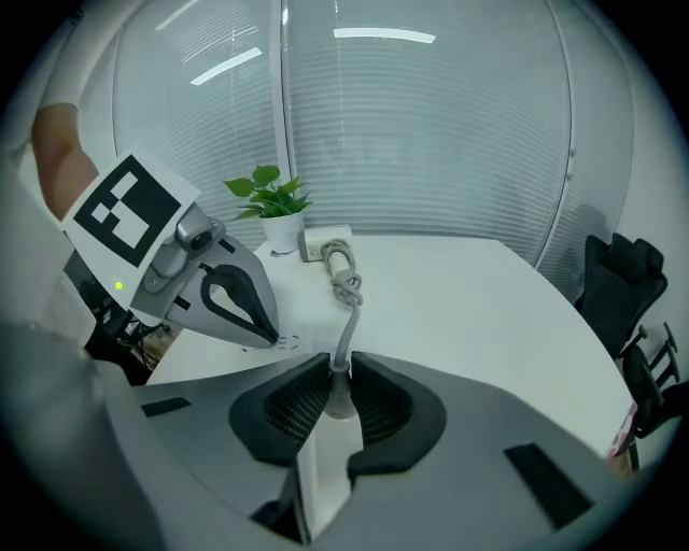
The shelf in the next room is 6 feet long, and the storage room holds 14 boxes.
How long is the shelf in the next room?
The shelf in the next room is 6 feet long.
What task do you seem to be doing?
Handling a bundled cable at a table
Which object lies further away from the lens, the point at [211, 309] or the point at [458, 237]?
The point at [458, 237] is more distant.
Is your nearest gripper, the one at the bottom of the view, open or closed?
It is closed around what it is gripping.
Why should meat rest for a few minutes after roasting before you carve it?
Resting helps the meat keep more of its juices when it is cut.
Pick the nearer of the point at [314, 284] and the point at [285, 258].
The closer one is the point at [314, 284].
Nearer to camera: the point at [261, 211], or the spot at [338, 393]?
The spot at [338, 393] is closer.
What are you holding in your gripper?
The end of a grey cable
